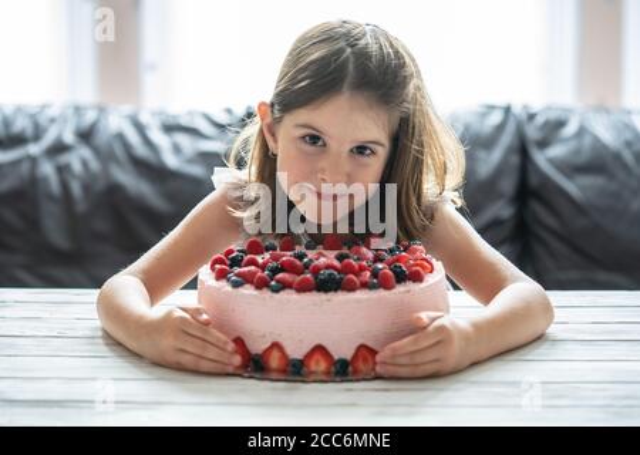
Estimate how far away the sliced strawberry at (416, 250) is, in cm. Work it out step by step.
Edges: (406, 251), (426, 252)
True size ≈ 3.1 cm
Size in pixels = √((426 − 406)² + (252 − 251)²) = 20 px
Focal length ≈ 1010 px
Depth = focal length × true size / size in pixels = 1010 × 3.1 / 20 = 156.6 cm
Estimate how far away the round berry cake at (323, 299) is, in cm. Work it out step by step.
Edges: (197, 297), (449, 297)
True size ≈ 33.6 cm
Size in pixels = 449 − 197 = 252 px
Depth = focal length × true size / size in pixels = 1010 × 33.6 / 252 = 134.7 cm
